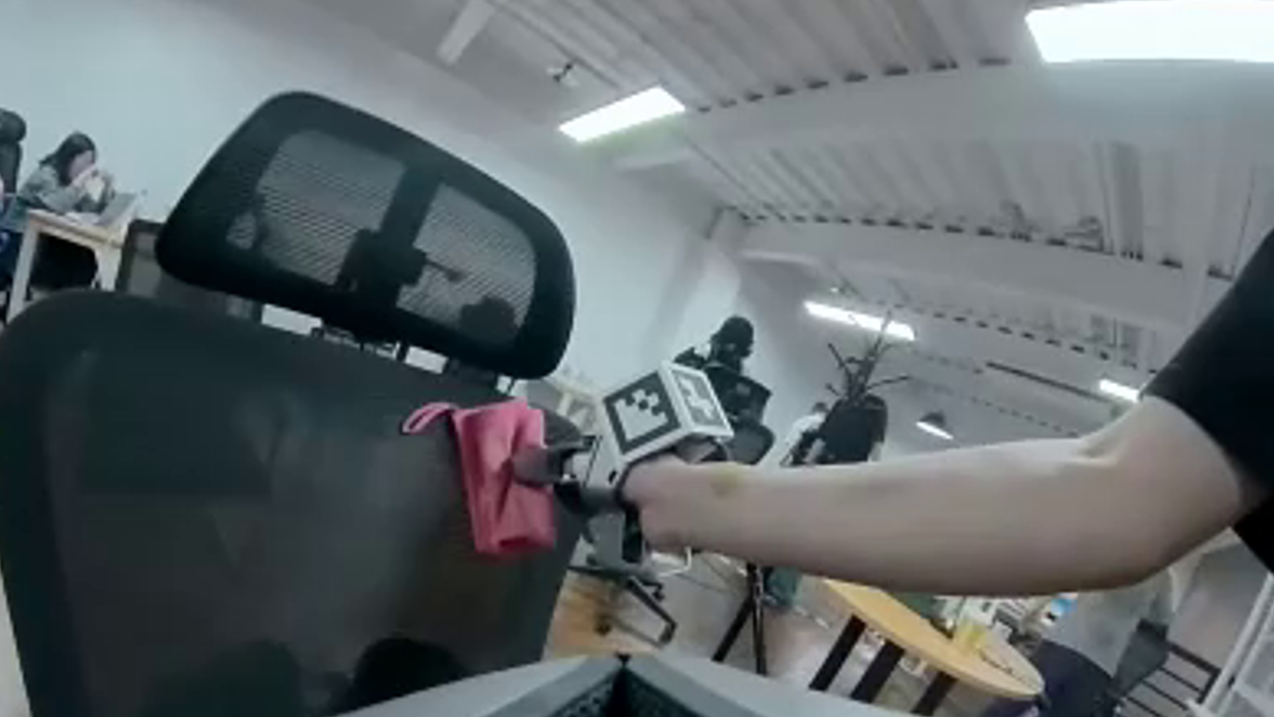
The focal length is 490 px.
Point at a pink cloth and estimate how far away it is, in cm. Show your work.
Location: (509, 515)
Endpoints: (471, 409), (488, 555)
Size in pixels = sqrt((488 - 471)**2 + (555 - 409)**2) = 147 px
Physical size ~ 12.8 cm
Depth = focal length * physical size / size in pixels = 490 * 12.8 / 147 = 42.7 cm
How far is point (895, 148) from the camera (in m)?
2.523
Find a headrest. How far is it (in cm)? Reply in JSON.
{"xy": [325, 211], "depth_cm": 31.2}
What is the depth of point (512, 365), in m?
0.451
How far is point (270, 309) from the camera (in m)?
0.321
